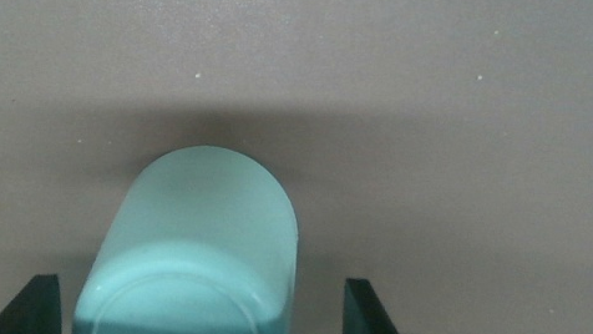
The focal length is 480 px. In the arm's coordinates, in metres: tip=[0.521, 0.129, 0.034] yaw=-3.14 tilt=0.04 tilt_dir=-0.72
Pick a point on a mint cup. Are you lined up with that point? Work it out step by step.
Mint cup: pixel (181, 324)
Where the gripper would land: (206, 290)
Gap right in the picture ≈ -0.002 m
Gap up in the picture ≈ 0.013 m (as if seen from straight overhead; perspective puts the point's pixel below the landing spot)
Picture right, in the arm's axes = (cos(yaw), sin(yaw)) = (cos(-3.14), sin(-3.14)) = (-1.000, -0.002)
Picture up, in the arm's axes = (-sin(yaw), cos(yaw)) = (0.002, -1.000)
Move = gap right × picture right + gap up × picture up = -0.002 × (-1.000, -0.002) + 0.013 × (0.002, -1.000) = (0.002, -0.013) m
Goal = tip + move = (0.521, 0.129) + (0.002, -0.013) = (0.523, 0.116) m
Length of the move = √(0.002² + (-0.013)²) = 0.013 m
Lined up (within 0.02 m)? 0.013 < 0.02, so yes
